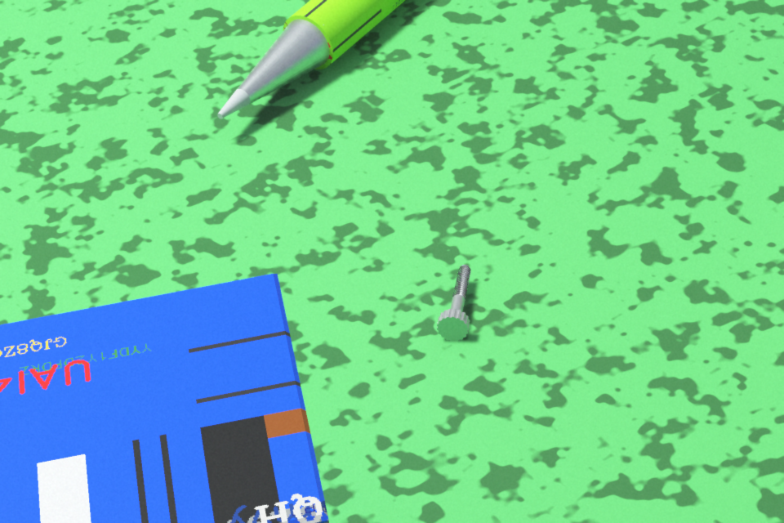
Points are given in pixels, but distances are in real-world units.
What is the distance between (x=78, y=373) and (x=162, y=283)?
0.443 ft

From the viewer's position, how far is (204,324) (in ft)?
1.34

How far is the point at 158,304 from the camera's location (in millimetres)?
414

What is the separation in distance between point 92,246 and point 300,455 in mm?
186

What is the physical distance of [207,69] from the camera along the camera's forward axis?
60.7 cm

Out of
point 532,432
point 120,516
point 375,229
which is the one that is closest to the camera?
point 120,516

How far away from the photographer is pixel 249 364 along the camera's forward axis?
1.303ft

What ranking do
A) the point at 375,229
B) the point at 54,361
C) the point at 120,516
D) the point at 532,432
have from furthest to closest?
the point at 375,229 → the point at 532,432 → the point at 54,361 → the point at 120,516

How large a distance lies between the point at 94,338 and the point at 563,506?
0.11 metres

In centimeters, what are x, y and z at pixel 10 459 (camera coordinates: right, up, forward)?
(-6.5, -3.4, 38.4)

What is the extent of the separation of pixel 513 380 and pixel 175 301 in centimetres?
10.6

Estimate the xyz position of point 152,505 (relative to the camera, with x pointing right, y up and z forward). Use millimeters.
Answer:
(-40, -40, 371)

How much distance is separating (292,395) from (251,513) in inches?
1.15

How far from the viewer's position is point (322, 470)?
477 millimetres

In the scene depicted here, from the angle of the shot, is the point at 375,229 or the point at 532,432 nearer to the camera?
the point at 532,432

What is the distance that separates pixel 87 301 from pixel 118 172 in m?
0.05

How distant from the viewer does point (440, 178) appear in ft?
1.82

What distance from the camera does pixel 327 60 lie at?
1.958 feet

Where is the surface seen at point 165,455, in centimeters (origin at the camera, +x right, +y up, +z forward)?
(-3.8, -3.3, 38.0)

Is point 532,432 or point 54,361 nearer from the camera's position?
point 54,361

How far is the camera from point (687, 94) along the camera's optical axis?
0.57 meters

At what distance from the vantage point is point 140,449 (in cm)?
38.2

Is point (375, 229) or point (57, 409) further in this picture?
point (375, 229)
